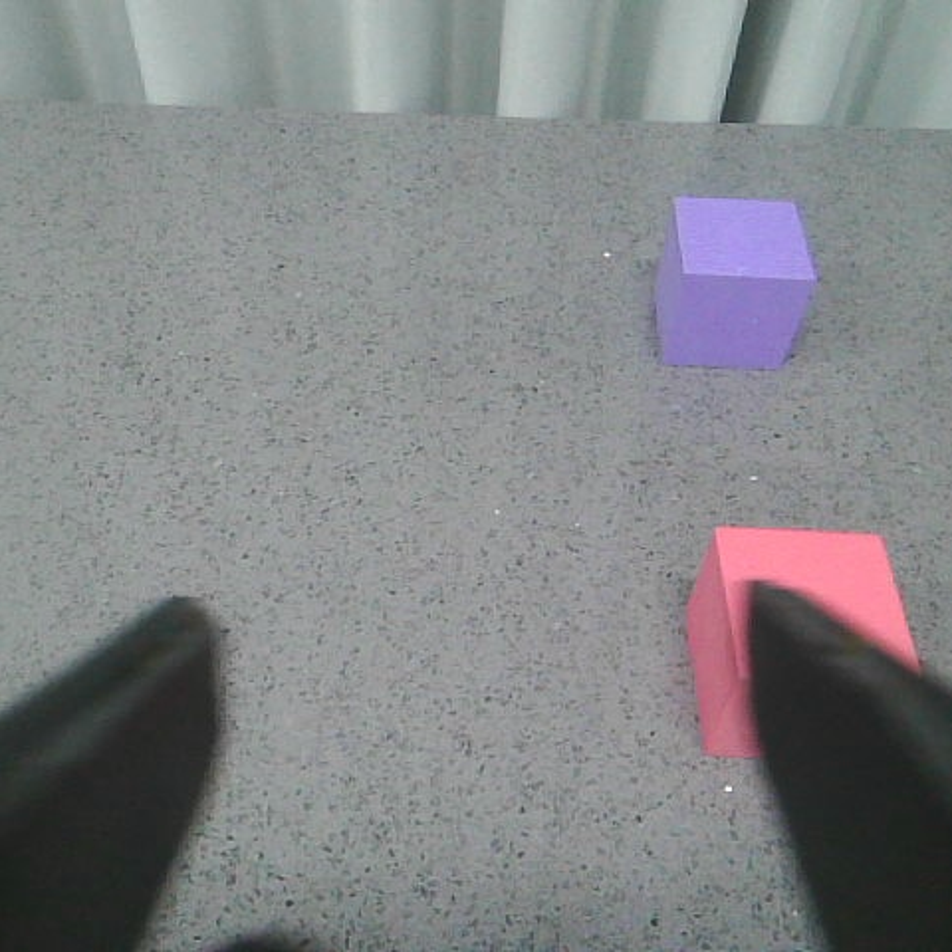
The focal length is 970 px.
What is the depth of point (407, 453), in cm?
45.0
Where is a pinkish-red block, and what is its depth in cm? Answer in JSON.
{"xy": [841, 570], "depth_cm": 34.1}
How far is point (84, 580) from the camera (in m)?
0.40
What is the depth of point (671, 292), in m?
0.48
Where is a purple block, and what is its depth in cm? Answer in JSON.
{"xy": [736, 278], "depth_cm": 44.8}
